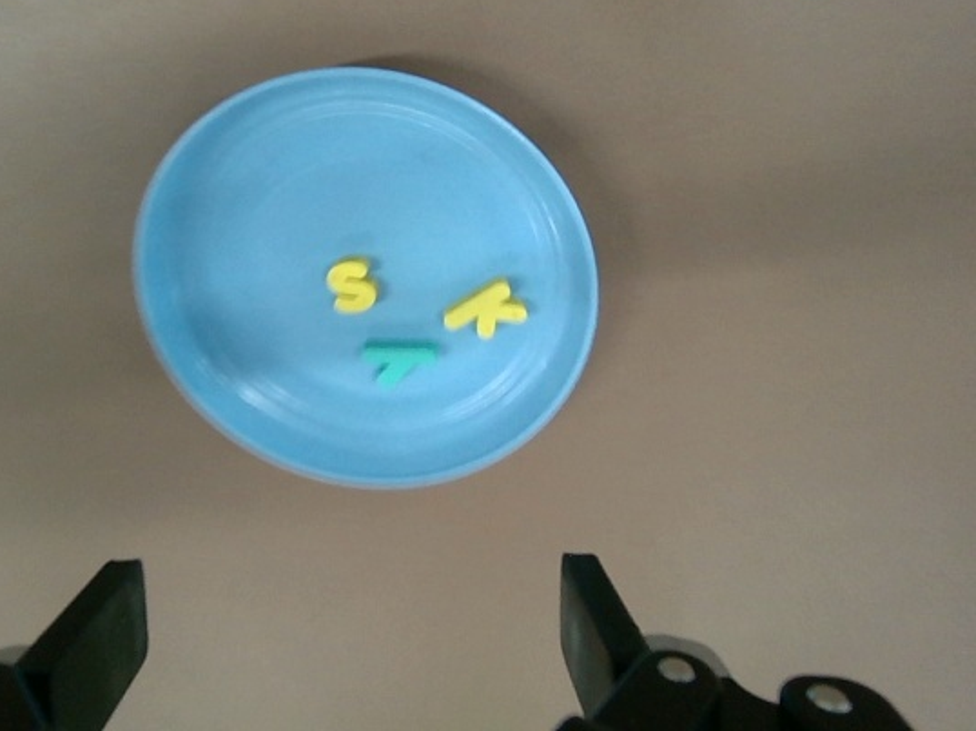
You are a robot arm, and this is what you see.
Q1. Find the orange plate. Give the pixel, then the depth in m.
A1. can't see any orange plate

